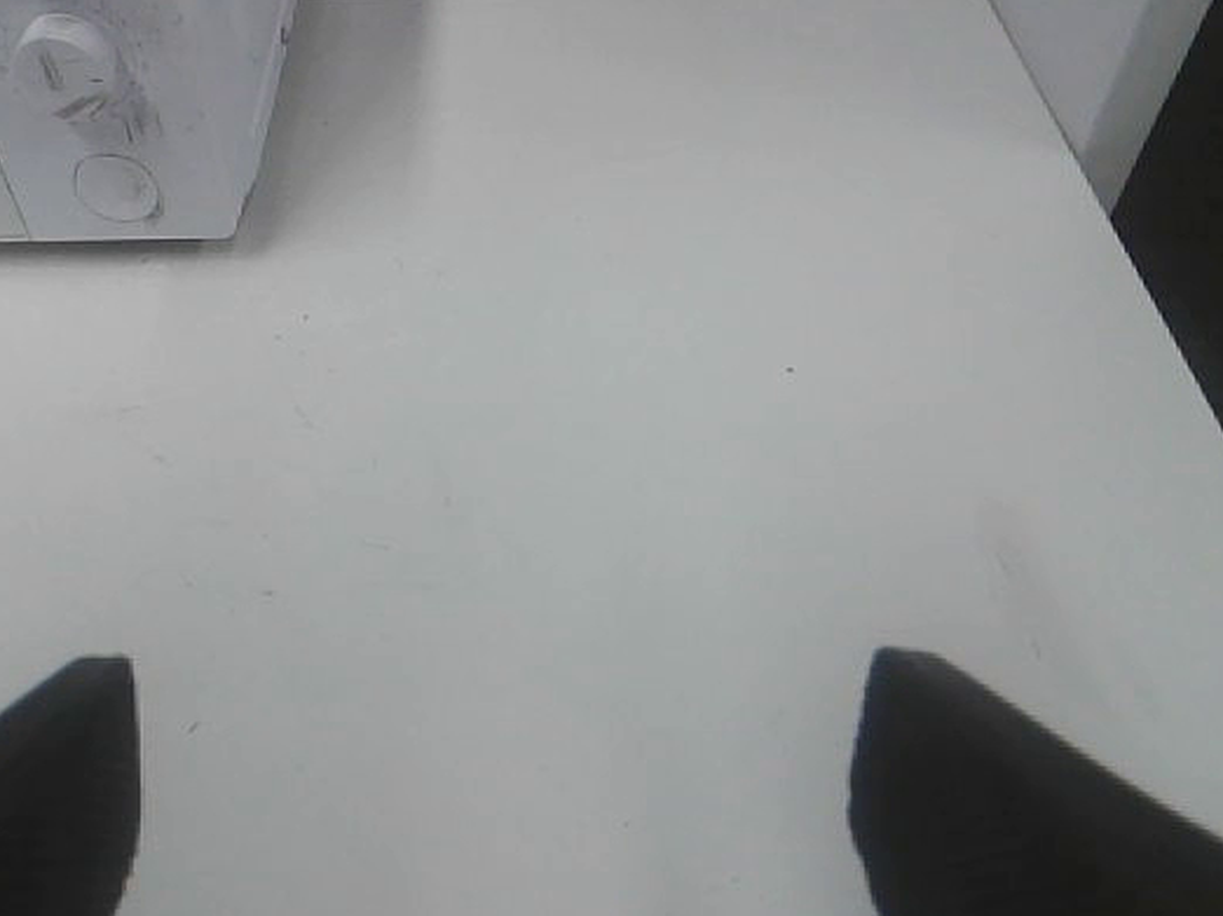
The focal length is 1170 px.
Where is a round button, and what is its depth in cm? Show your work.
Location: (113, 186)
Opposite edges: (76, 188), (158, 188)
Size in pixels = 158 − 76 = 82 px
Actual size ≈ 3.5 cm
Distance from the camera = focal length × actual size ÷ size in pixels = 1170 × 3.5 ÷ 82 = 49.9 cm
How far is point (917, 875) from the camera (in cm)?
10.6
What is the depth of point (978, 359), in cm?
48.7
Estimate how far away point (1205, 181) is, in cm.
58.3
